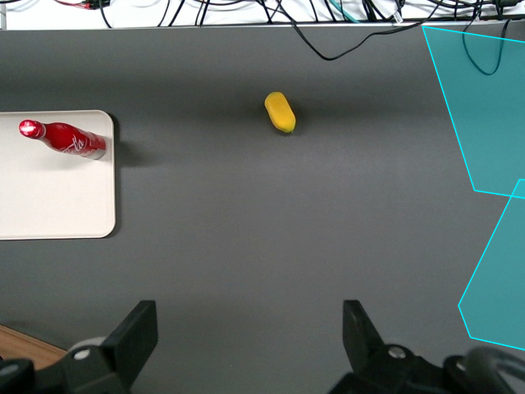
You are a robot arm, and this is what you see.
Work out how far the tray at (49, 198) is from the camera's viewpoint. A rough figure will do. ~26 inches
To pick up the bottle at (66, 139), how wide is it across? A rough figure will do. ~2 inches
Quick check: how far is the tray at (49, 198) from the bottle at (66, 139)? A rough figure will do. ~8 inches
